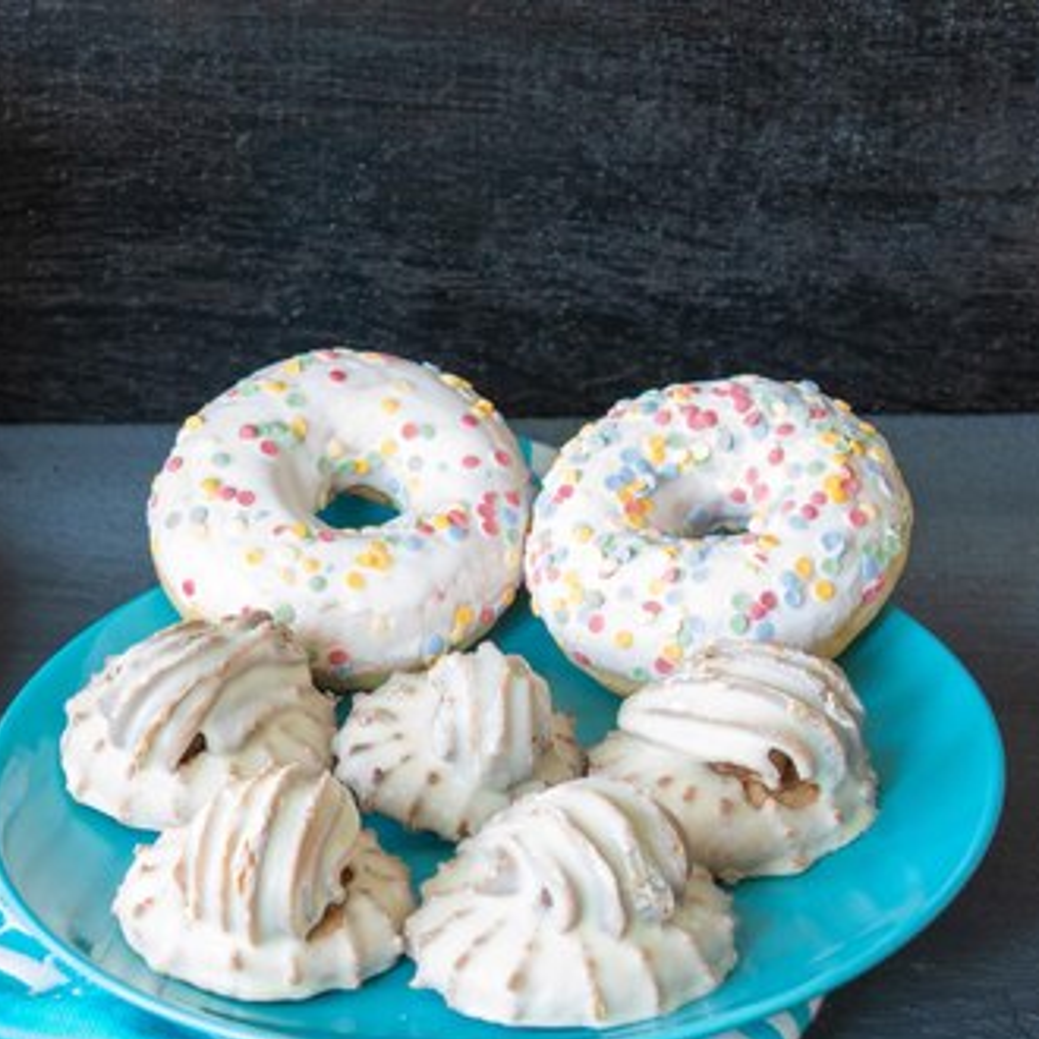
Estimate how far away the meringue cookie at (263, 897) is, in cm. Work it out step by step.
Edge pixels: (113, 897), (414, 897)
Actual size ≈ 5.7 cm
Apparent size = 414 − 113 = 301 px
Focal length ≈ 4660 px
Distance from the camera = focal length × actual size / apparent size = 4660 × 5.7 / 301 = 88.2 cm
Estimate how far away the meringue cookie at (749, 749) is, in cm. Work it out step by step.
Edge pixels: (587, 763), (872, 763)
Actual size ≈ 5.6 cm
Apparent size = 872 − 587 = 285 px
Distance from the camera = focal length × actual size / apparent size = 4660 × 5.6 / 285 = 91.6 cm
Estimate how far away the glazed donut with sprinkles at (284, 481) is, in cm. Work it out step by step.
Edge pixels: (145, 512), (530, 512)
Actual size ≈ 8.1 cm
Apparent size = 530 − 145 = 385 px
Distance from the camera = focal length × actual size / apparent size = 4660 × 8.1 / 385 = 98.0 cm
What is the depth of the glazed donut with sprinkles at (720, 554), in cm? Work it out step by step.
Edge pixels: (527, 535), (912, 535)
Actual size ≈ 8.0 cm
Apparent size = 912 − 527 = 385 px
Distance from the camera = focal length × actual size / apparent size = 4660 × 8.0 / 385 = 96.8 cm
